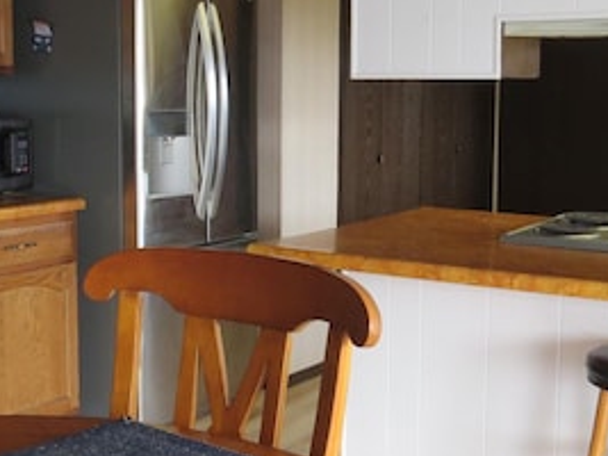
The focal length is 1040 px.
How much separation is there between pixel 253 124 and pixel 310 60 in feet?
1.49

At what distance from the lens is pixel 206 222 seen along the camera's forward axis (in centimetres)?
394

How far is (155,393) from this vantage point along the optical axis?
3.96 meters

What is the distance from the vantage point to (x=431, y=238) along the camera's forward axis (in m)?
2.75

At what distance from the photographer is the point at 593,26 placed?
2.67 m

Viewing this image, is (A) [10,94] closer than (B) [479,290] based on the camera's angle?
No

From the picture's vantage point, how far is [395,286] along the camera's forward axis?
271 centimetres

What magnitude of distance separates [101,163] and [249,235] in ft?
2.44

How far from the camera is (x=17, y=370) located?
3.55 metres

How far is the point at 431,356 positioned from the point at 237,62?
1.73 metres

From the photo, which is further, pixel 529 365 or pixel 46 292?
pixel 46 292

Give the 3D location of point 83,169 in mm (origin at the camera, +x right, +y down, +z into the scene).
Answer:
(-795, -210, 3761)

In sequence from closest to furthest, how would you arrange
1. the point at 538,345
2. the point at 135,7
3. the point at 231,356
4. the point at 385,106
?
the point at 538,345, the point at 135,7, the point at 231,356, the point at 385,106

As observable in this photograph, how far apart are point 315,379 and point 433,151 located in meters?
1.69

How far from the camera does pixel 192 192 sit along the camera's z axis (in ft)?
12.7

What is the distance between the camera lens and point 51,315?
145 inches

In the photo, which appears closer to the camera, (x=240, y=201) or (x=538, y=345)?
(x=538, y=345)

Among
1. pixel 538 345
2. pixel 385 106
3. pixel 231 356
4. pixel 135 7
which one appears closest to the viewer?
pixel 538 345

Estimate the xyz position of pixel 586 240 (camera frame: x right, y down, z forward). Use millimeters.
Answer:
(705, 31, 2603)

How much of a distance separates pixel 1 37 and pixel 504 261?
2.13 meters

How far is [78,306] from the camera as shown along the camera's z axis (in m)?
3.89

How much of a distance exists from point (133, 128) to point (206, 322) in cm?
209

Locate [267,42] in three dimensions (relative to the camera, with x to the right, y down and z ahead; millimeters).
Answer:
(-150, -767, 4297)
